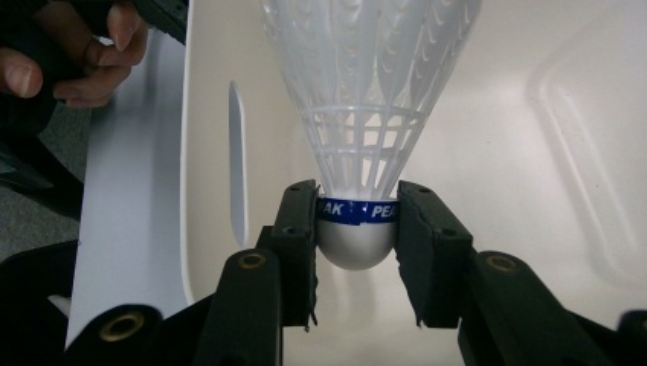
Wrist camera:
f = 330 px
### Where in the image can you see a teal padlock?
I'd need a view that shows the teal padlock, and this one doesn't.

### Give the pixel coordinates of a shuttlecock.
(356, 229)

